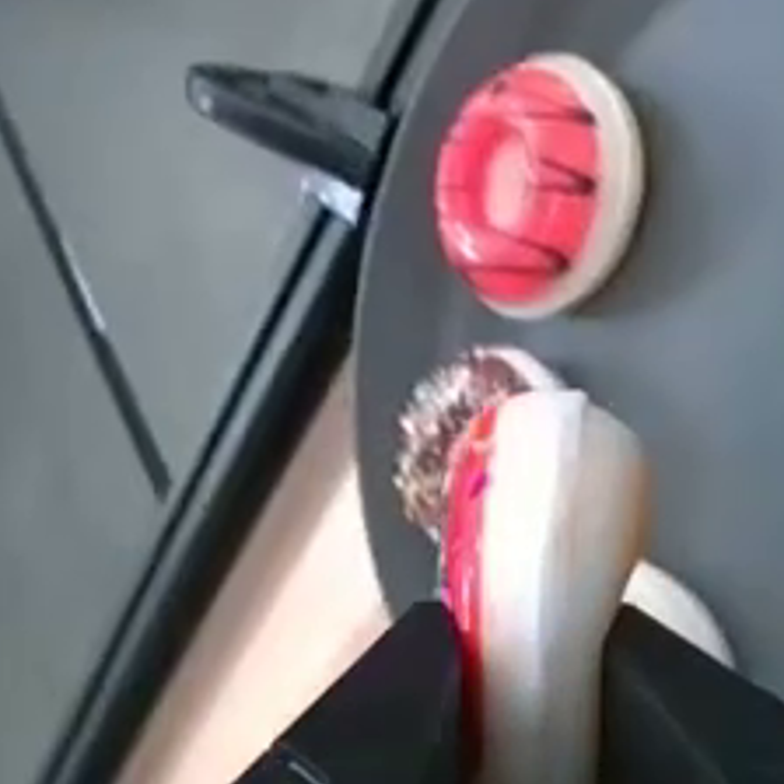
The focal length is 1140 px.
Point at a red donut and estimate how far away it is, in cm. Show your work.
Position in the image: (540, 180)
Edges: (455, 268), (626, 98)
Size in pixels = √((626 − 455)² + (268 − 98)²) = 241 px
True size ≈ 4.6 cm
Distance = focal length × true size / size in pixels = 1140 × 4.6 / 241 = 21.8 cm
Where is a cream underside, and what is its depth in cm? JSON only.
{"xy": [575, 565], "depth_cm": 9.8}
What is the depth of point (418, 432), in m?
0.244
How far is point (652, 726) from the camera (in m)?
0.084
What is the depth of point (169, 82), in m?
2.237
